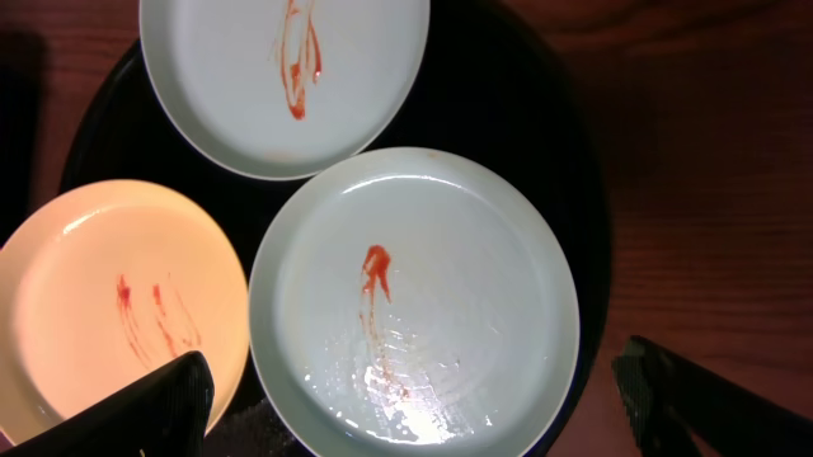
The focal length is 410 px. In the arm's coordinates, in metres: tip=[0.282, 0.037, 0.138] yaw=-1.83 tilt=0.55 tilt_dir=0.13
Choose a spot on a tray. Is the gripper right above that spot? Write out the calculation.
Tray: pixel (510, 88)
Spot straight below the gripper: (461, 307)
Gap right in the image ≈ 0.029 m
Gap up in the image ≈ 0.125 m
Image right, in the arm's axes = (cos(yaw), sin(yaw)) = (cos(-1.83), sin(-1.83)) = (-0.256, -0.967)
Image up, in the arm's axes = (-sin(yaw), cos(yaw)) = (0.967, -0.256)
Move = gap right · image right + gap up · image up = 0.029 · (-0.256, -0.967) + 0.125 · (0.967, -0.256) = (0.113, -0.060) m
New position = tip + move = (0.282, 0.037) + (0.113, -0.060) = (0.395, -0.023) m
Distance to move = √(0.113² + (-0.060)²) = 0.128 m
Lined up (within 0.02 m)? 0.128 ≥ 0.02, so no
